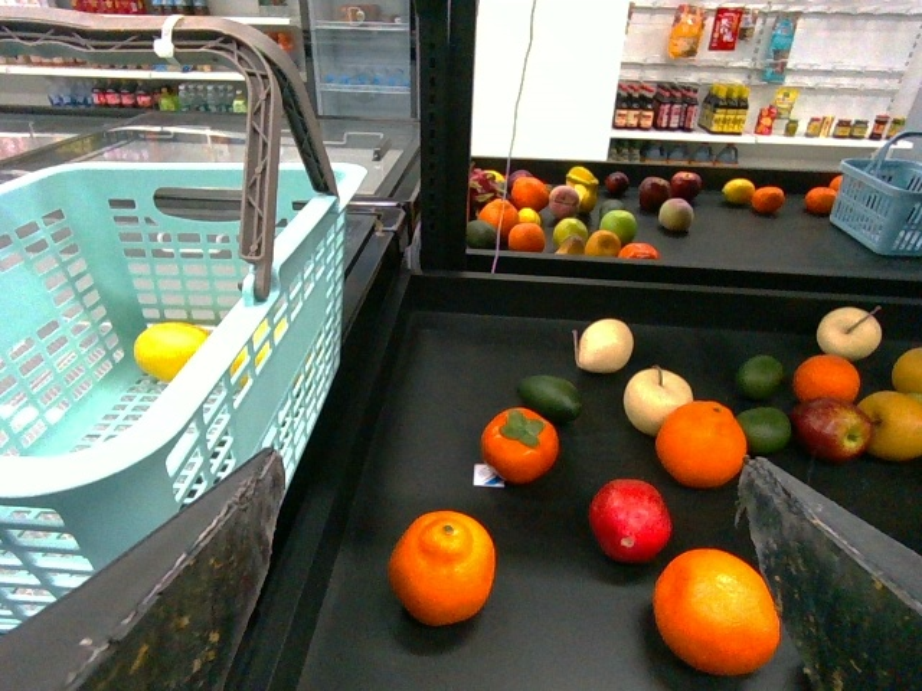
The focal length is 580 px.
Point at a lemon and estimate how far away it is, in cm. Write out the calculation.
Pixel: (170, 350)
Endpoints: (144, 370), (186, 322)
Span in pixels = √((186 - 144)² + (370 - 322)²) = 64 px
Physical span ≈ 5.7 cm
Depth = focal length × physical span / span in pixels = 580 × 5.7 / 64 = 51.7 cm
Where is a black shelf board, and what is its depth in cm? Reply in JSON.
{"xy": [432, 490], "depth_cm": 64.3}
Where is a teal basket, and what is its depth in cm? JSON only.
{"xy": [216, 418], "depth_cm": 27.1}
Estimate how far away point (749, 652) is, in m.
0.440
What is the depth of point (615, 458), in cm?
69.2
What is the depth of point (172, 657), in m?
0.069
